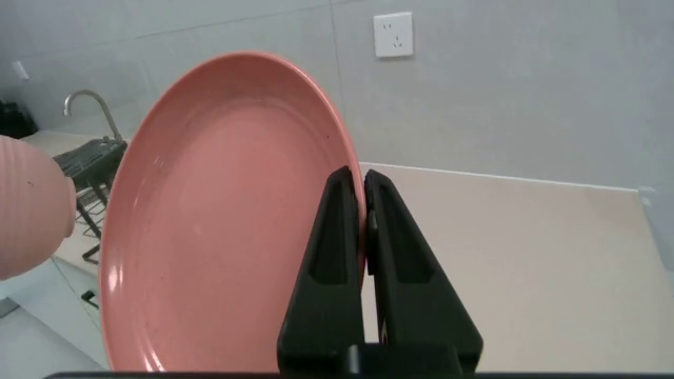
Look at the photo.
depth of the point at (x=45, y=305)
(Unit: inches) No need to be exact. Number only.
43

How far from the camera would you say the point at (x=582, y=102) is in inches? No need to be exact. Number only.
24

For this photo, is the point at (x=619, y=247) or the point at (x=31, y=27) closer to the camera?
point at (x=619, y=247)

